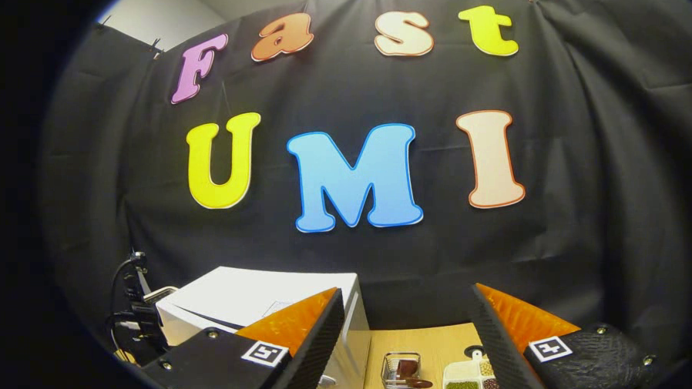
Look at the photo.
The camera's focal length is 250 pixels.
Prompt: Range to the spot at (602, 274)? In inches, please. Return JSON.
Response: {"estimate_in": 15.5}

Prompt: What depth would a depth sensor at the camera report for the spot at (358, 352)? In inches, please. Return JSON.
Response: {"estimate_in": 16.5}

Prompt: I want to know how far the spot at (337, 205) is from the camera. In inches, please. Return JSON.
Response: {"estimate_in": 26.3}

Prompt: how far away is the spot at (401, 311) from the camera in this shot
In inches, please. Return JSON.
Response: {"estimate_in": 24.7}

